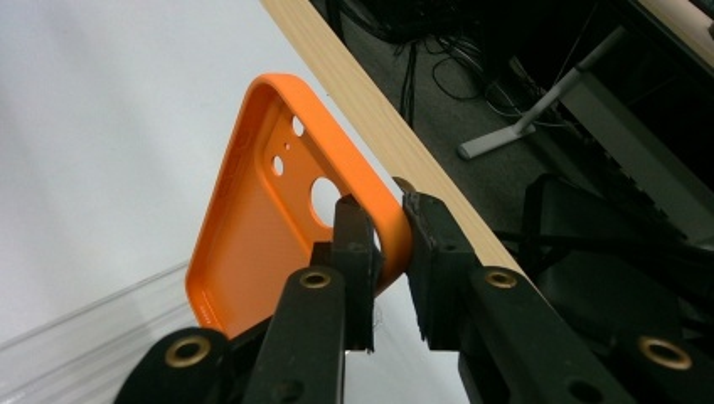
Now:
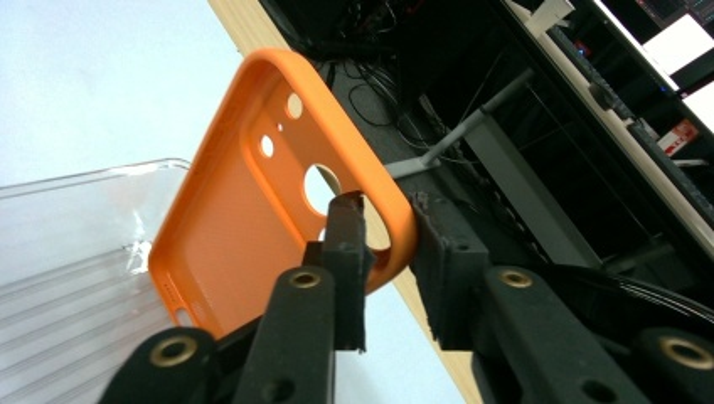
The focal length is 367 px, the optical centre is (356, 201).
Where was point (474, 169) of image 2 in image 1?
[576, 130]
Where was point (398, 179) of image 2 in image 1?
[487, 153]
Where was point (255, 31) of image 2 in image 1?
[337, 67]
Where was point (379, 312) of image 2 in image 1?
hidden
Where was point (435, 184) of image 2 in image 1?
[530, 152]
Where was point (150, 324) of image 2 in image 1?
hidden
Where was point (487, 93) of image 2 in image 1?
[585, 46]
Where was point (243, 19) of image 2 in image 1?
[327, 60]
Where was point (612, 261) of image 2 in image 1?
out of view
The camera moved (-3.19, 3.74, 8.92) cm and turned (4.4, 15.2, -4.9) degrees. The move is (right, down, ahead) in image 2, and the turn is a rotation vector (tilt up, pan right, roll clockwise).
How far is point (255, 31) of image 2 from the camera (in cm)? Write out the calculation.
Match in image 1: (337, 67)
Lens distortion: small
Without the rotation = (337, 67) rotated by (-4.4, -15.2, 4.9) degrees = (248, 88)
Disparity in y = 88 - 31 = 57 px
Pixels from centre = 88 - 201 = -113 px
Depth = (focal length · move down - pixels from centre · move ahead) / disparity = (367 · 3.74 - (-113) · 8.92) / 57 = (1372.58 - (-1007.96)) / 57 = 2380.54 / 57 = 41.8 cm
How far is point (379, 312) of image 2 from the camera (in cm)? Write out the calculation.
Match in image 1: hidden, so can't triangulate
Depth by eye ≈ 27.6 cm
